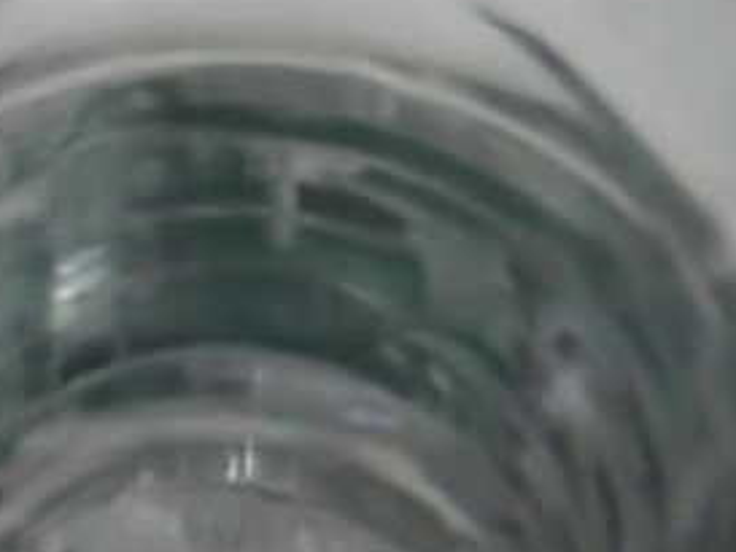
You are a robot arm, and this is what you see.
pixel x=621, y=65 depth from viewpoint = 11.6 in.
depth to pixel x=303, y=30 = 11.3 in.
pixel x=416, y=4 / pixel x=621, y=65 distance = 1.8 in.
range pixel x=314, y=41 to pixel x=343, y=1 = 0.8 in.
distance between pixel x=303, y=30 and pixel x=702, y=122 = 3.3 in.
